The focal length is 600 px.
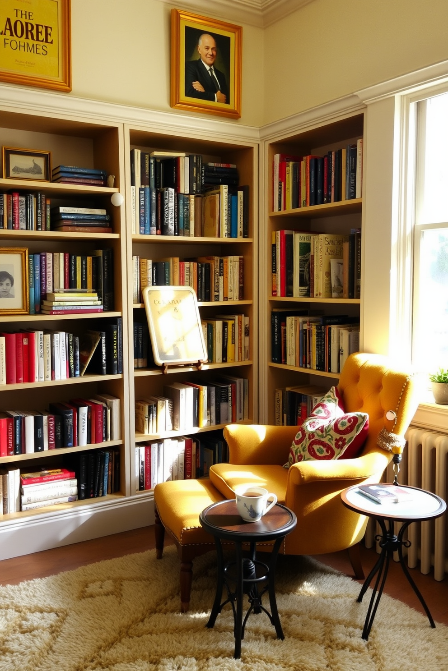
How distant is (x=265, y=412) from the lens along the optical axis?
3738 millimetres

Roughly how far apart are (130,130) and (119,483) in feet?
6.31

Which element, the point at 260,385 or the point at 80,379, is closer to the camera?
the point at 80,379

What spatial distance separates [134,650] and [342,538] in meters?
0.94

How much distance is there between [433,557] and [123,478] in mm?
1616

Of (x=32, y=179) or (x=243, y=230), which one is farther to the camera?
(x=243, y=230)

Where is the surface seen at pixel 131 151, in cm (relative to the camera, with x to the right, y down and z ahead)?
(-50, -100, 325)

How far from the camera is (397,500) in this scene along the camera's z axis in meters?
2.23

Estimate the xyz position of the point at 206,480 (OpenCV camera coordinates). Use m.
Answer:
(-0.08, 0.70, 2.90)

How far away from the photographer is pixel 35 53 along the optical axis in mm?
2855

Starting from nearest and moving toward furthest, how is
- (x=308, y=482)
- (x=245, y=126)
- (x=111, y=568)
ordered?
(x=308, y=482) < (x=111, y=568) < (x=245, y=126)

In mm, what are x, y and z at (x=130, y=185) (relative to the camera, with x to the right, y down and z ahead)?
(-496, -798, 3176)

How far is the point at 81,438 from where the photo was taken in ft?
10.3

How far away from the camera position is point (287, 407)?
3586 millimetres

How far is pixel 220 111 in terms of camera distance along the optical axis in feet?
11.3

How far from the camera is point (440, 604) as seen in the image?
2477mm

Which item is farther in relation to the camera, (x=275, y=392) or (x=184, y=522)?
(x=275, y=392)

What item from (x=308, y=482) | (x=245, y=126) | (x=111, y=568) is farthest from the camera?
(x=245, y=126)

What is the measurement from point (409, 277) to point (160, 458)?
1.68m

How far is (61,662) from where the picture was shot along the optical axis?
2.13 m

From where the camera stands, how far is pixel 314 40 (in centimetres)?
326

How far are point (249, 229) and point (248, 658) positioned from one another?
7.71 feet

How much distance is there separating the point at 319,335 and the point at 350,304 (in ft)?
1.13
